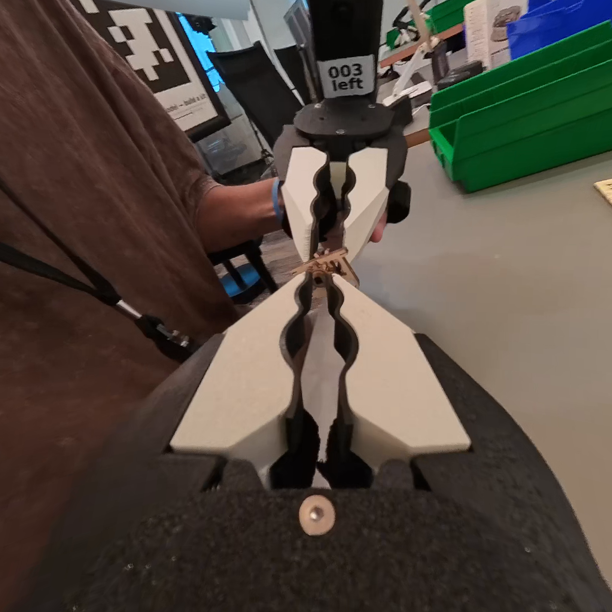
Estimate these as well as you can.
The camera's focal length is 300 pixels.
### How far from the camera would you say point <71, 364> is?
20.1 centimeters

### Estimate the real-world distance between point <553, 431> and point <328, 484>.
14.3 centimeters

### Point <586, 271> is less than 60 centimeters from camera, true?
Yes

